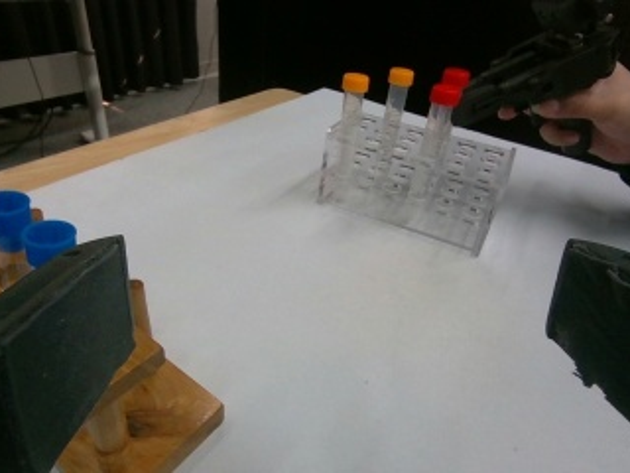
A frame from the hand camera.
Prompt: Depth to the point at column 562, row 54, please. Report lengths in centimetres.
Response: 35.7 centimetres

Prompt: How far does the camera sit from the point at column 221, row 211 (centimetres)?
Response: 38.6 centimetres

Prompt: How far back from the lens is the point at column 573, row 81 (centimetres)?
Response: 35.2 centimetres

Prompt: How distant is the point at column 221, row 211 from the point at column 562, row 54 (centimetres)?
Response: 31.6 centimetres

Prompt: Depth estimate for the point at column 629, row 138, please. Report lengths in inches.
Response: 15.4 inches

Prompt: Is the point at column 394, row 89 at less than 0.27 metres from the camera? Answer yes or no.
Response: No

